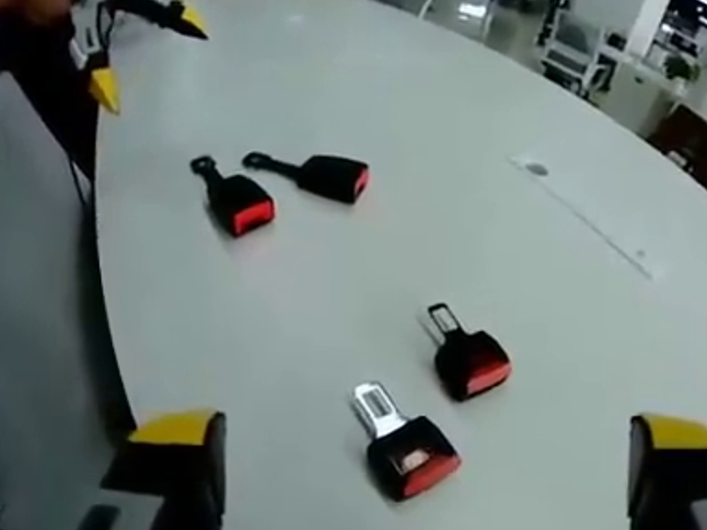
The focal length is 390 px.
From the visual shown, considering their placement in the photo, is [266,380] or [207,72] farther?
[207,72]

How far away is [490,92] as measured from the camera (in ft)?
2.582

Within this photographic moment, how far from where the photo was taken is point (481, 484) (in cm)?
23.4

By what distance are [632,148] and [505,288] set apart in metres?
0.718

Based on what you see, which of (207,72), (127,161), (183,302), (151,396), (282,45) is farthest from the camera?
(282,45)

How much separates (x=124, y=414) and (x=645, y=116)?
3386mm

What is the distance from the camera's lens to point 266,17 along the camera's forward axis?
1.049 meters

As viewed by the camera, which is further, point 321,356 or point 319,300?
point 319,300

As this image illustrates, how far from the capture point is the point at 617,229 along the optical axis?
1.571 ft

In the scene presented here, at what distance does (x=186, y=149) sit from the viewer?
18.46 inches

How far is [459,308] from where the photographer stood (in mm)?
345

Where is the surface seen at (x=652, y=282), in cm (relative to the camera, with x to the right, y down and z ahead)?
(39.4, 2.8, 40.6)

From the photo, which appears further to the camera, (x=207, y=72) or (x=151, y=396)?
(x=207, y=72)

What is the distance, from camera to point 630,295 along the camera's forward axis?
0.385 metres

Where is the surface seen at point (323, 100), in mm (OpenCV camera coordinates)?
(-57, -277, 617)

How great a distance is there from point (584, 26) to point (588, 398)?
124.30 inches

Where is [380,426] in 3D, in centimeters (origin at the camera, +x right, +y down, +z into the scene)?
(1.6, 11.5, 26.1)

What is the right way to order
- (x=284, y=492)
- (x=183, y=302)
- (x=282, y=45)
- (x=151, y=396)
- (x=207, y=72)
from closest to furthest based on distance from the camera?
(x=284, y=492) → (x=151, y=396) → (x=183, y=302) → (x=207, y=72) → (x=282, y=45)

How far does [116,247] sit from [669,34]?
24.081 ft

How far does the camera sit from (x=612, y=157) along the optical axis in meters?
0.670

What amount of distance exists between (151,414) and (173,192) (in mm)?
258

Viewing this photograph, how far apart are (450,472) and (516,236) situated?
0.972 ft

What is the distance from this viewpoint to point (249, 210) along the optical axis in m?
0.360
